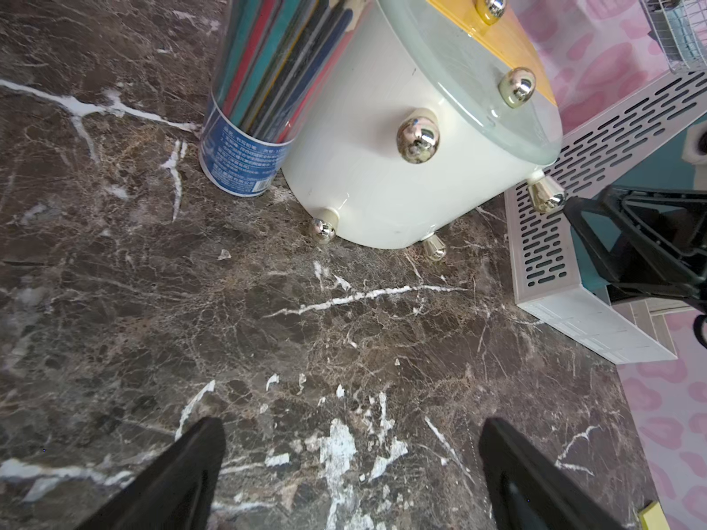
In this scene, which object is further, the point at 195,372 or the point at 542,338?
the point at 542,338

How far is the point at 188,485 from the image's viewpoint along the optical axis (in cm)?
7.7

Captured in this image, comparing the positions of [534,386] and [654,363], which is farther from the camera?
[654,363]

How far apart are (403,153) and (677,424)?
2.633ft

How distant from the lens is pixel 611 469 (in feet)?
1.507

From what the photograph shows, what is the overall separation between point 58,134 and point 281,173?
163mm

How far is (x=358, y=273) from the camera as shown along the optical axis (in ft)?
1.019

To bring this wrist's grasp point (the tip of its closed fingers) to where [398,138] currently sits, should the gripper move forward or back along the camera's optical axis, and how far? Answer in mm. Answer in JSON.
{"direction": "forward", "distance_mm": 76}

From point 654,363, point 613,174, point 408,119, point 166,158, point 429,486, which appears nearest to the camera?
point 408,119

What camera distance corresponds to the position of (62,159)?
7.99 inches

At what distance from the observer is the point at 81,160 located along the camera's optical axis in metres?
0.209

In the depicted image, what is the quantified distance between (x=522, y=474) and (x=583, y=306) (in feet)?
1.479

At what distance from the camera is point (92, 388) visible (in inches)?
6.93

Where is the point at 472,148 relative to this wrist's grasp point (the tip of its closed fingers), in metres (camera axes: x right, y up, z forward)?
(0.073, 0.117, 0.086)

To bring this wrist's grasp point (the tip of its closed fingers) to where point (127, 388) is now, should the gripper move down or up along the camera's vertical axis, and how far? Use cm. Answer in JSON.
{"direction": "down", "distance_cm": 2.2}

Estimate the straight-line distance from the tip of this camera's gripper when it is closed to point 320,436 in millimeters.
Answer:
164

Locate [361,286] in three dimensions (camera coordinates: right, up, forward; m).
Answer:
(0.008, -0.021, 0.308)

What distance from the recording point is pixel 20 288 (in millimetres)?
173

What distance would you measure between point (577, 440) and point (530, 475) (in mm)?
495

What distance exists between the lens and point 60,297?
0.181 metres

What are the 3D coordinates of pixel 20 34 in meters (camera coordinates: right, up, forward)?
(-0.241, 0.157, 0.213)

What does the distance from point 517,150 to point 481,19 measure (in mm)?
87

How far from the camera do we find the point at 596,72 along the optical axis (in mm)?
475

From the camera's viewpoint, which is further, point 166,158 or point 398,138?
point 166,158

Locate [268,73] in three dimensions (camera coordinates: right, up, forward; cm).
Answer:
(-4.8, 10.0, 16.6)

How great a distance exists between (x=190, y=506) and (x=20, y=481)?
15.0cm

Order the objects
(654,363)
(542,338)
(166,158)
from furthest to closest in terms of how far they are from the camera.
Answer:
1. (654,363)
2. (542,338)
3. (166,158)
